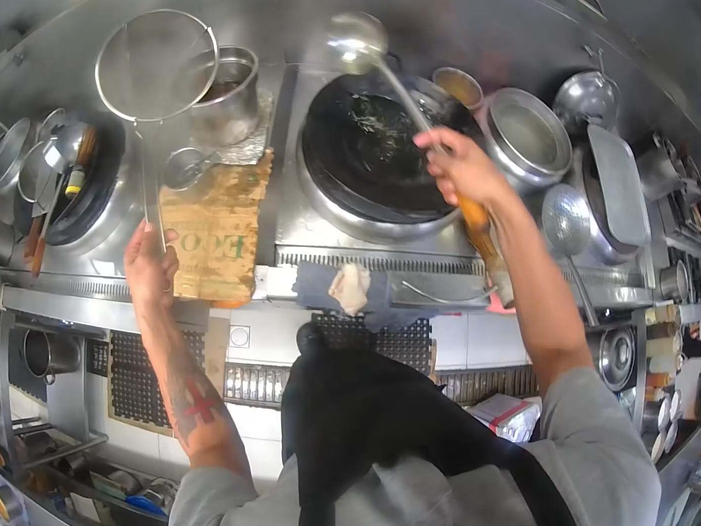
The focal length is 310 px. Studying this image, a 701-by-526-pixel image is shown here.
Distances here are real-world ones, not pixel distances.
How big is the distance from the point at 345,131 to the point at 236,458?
0.72 metres

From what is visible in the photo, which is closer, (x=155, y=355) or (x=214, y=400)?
(x=155, y=355)

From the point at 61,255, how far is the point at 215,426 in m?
0.84

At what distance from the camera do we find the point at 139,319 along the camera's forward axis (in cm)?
33.5

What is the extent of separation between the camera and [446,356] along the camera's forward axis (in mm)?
1492

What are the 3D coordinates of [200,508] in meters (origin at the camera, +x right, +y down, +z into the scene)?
(-0.148, 0.245, 0.205)

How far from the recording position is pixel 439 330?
1.48 metres

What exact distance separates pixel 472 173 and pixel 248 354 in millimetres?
1331

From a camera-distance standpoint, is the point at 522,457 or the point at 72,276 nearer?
the point at 522,457

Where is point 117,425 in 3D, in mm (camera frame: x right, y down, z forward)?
(-1328, 917, 1188)

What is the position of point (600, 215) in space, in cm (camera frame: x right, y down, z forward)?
(91.0, -18.2, 82.9)

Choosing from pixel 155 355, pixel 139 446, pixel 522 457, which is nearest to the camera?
pixel 522 457

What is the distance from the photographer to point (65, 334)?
1.07 m

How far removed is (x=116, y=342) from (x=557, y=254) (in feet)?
6.92

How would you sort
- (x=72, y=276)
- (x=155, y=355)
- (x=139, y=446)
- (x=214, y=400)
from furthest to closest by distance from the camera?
(x=139, y=446), (x=72, y=276), (x=214, y=400), (x=155, y=355)

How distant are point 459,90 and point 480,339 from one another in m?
1.22

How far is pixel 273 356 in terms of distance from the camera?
138.4 cm

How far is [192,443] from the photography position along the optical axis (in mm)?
329

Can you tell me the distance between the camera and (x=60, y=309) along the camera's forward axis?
2.340 feet

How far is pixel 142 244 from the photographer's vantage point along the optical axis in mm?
353

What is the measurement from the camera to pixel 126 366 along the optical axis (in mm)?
1318

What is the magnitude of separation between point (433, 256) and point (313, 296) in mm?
374
